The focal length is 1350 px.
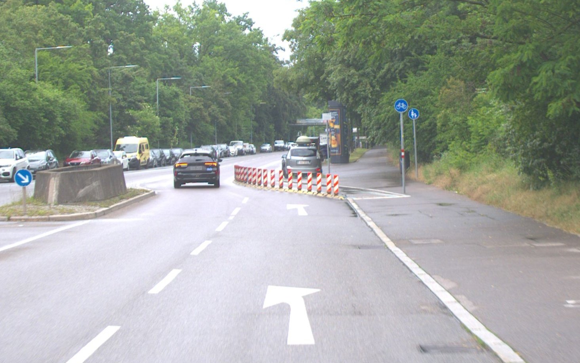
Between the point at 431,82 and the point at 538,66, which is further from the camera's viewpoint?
the point at 431,82

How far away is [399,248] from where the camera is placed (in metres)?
23.2

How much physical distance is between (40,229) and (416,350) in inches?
695

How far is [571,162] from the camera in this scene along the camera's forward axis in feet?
112

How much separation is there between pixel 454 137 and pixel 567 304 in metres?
32.8

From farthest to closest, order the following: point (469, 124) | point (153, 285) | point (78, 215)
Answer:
1. point (469, 124)
2. point (78, 215)
3. point (153, 285)

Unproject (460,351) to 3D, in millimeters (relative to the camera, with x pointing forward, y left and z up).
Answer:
(10764, -1351, -1335)

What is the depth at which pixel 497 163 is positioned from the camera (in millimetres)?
40364

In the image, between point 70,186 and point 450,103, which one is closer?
point 70,186

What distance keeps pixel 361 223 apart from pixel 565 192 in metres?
4.63

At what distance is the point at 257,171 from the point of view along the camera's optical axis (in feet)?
177

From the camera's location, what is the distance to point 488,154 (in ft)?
145

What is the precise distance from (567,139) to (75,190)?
41.2ft

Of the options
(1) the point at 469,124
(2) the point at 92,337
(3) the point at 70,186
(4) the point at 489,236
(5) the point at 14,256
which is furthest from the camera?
(1) the point at 469,124

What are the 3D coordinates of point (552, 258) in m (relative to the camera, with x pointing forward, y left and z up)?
(19.26, -3.72, -1.09)

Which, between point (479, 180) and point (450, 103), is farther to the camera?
point (450, 103)

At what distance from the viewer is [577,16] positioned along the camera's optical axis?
26661 millimetres

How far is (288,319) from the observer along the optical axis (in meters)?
13.1

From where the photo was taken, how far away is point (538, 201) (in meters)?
30.3

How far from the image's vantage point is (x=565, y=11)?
26596 millimetres

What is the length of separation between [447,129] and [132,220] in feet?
80.2

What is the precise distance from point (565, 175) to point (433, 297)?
54.9 feet

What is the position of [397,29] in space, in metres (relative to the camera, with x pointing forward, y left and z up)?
(28.05, -2.22, 3.13)
